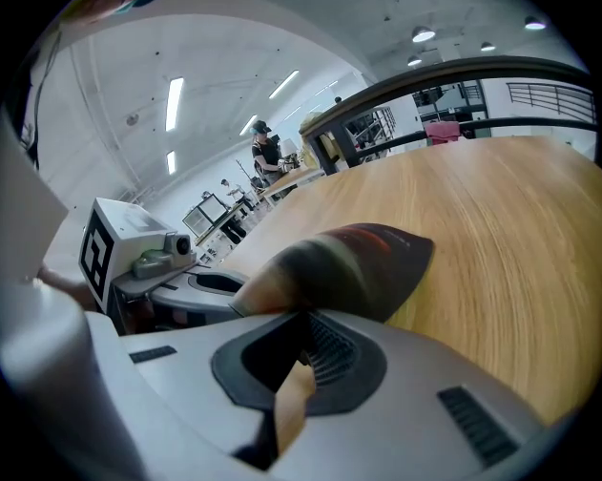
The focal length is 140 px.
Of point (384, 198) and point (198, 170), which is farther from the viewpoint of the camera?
point (198, 170)

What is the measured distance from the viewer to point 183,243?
4.71 inches

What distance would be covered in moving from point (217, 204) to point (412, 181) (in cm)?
288.9

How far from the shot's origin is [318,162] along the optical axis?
0.757 meters

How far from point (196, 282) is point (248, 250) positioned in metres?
0.367

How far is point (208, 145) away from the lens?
13.698 ft

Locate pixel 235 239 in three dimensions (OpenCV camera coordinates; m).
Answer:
(-1.425, -0.028, 2.955)

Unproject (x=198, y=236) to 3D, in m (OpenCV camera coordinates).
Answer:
(-1.869, -0.072, 2.319)

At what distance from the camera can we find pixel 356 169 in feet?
1.613

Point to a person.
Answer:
(265, 150)

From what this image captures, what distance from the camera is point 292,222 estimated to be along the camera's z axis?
43.1cm

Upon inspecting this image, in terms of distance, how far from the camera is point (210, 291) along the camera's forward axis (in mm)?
99

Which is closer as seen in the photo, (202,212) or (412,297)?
(412,297)

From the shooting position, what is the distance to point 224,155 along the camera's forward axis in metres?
4.676

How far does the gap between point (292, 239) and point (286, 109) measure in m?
5.906

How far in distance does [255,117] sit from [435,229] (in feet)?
20.838

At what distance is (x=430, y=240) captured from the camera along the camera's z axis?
0.481 feet

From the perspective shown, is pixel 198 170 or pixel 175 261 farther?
pixel 198 170
